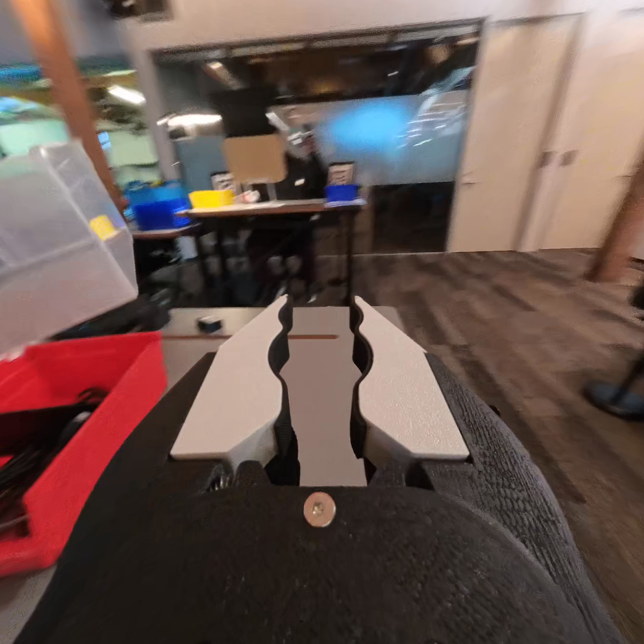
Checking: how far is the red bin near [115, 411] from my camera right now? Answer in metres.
Around 0.333 metres.
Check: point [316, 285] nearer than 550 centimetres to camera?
Yes
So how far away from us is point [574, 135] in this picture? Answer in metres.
It's 3.171 metres away.
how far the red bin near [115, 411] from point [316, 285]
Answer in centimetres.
Somewhere around 248.2 centimetres.
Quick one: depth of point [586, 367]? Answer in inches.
Roughly 60.5 inches from the viewpoint.
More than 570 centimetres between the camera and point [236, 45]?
No
